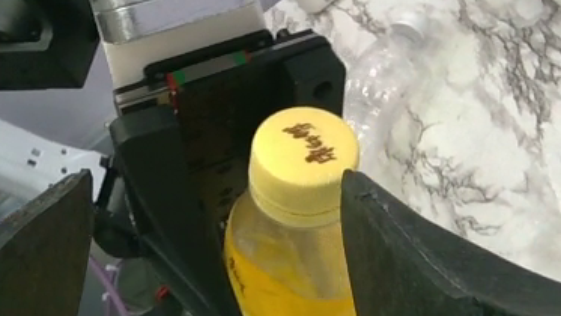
> The yellow cap at (304, 148) must be brought in line with the gripper. Does it move left or right in the image?
left
> Can you say whether the gripper must move left to come in line with the yellow bottle, which is not moving? Answer yes or no.
no
> On the screen, which way vertically is the yellow cap at (304, 148) from the yellow bottle? Up or down?
up
